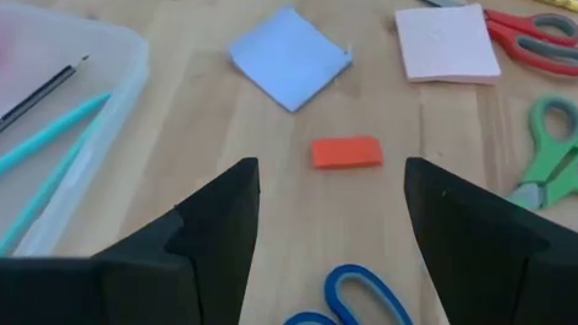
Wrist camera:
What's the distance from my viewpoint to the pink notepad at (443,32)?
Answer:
~34.1 cm.
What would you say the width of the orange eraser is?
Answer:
~2.1 cm.
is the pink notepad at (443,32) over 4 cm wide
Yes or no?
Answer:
Yes.
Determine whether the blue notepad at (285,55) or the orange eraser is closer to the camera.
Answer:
The orange eraser.
